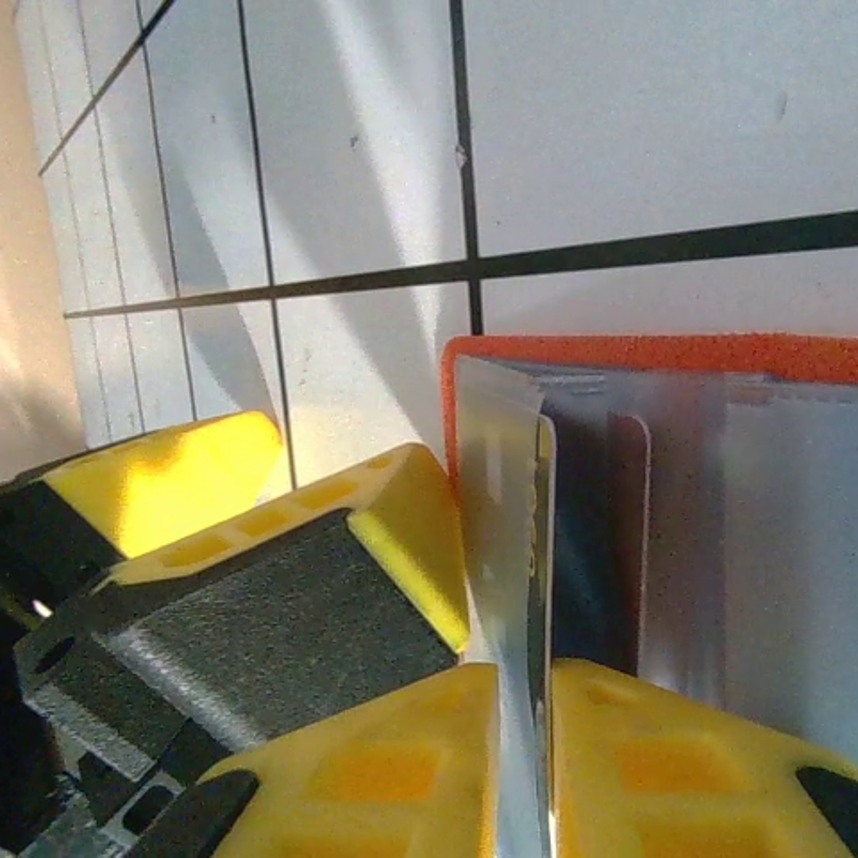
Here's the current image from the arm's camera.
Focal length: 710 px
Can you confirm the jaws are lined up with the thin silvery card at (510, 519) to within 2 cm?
yes
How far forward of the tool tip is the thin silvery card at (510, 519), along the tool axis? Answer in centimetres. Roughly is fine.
about 3 cm
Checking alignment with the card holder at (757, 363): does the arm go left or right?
right
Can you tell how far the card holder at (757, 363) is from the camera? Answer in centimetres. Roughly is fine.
about 9 cm
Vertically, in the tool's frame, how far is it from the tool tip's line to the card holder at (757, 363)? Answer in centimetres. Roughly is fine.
up 4 cm
